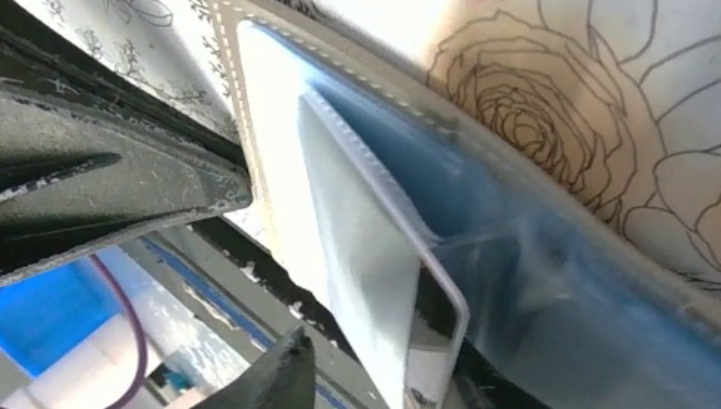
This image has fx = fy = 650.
Prompt: Which is the more faraway one, the point at column 15, row 42 or the point at column 665, row 403?
Response: point at column 15, row 42

Prompt: Tell me whether the point at column 556, row 326 is closer to the camera than the point at column 182, row 24.
Response: yep

Prompt: How far is the point at column 556, row 326 located from the point at column 665, row 321, in inches?
Response: 0.7

Prompt: i need the depth for the point at column 665, row 321
(Unit: inches)
Response: 3.5

Prompt: What's the distance between the point at column 182, row 24 and the point at column 696, row 43, in inches?
Response: 4.8

